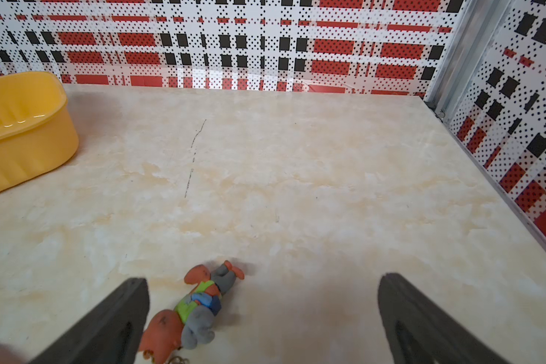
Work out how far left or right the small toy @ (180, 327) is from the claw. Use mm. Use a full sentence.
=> Lining my fingers up with the small toy @ (180, 327) takes a sideways move of 54 mm left.
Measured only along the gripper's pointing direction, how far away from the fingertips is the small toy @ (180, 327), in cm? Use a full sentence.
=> Ignoring sideways offset, the small toy @ (180, 327) is ahead of the fingertips along the gripper's pointing direction by 3.7 cm.
